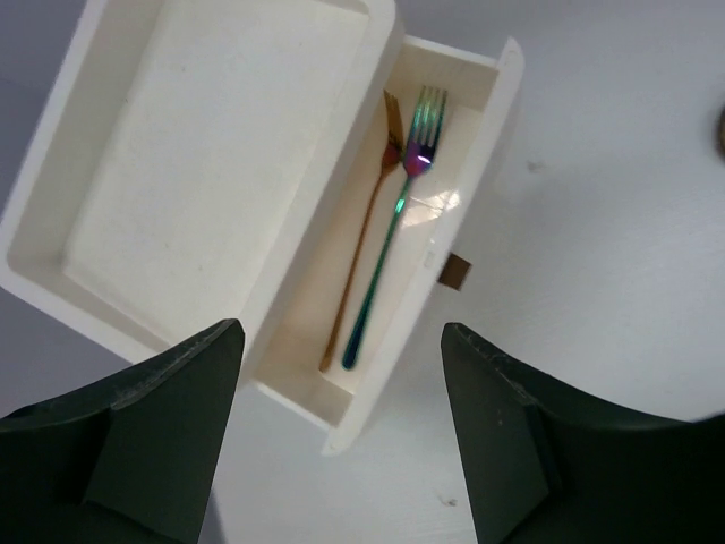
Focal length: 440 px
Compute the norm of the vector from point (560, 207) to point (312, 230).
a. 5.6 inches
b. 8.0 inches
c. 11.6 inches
c.
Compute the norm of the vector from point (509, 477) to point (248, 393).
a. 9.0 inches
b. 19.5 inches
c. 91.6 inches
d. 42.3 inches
b.
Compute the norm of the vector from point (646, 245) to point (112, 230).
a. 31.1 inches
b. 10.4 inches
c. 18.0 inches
c.
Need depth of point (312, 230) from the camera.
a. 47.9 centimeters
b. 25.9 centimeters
b.
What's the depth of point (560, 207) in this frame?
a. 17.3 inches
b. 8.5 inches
a.
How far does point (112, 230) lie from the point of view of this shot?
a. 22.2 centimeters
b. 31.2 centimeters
b.
